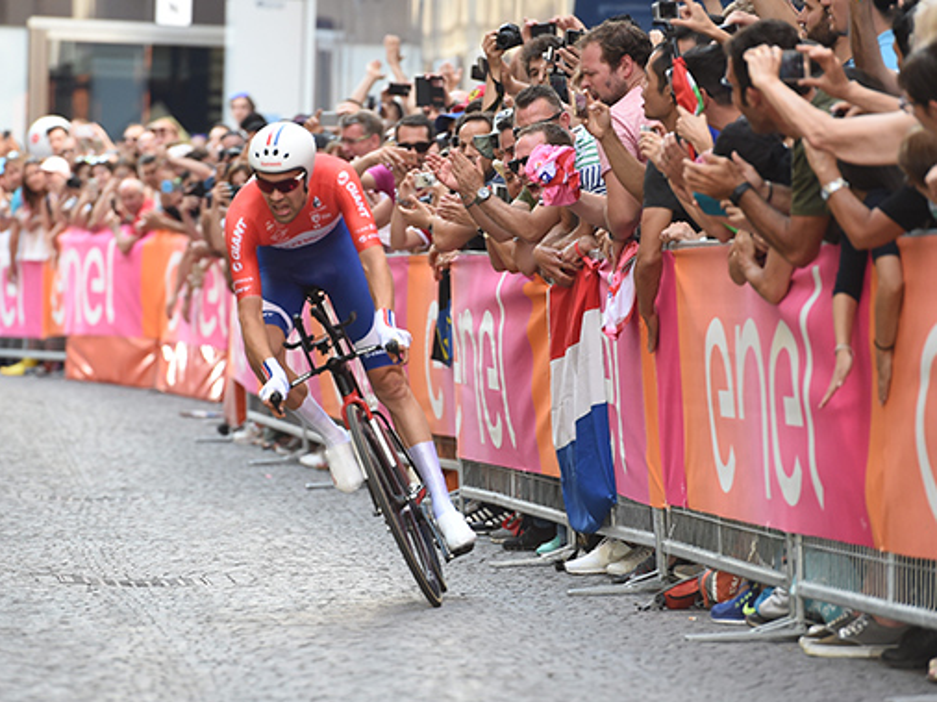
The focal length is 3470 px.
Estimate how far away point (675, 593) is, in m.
14.53
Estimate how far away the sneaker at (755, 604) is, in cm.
1358.6
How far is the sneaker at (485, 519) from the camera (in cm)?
1959.4
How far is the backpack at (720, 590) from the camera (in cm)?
1431.2
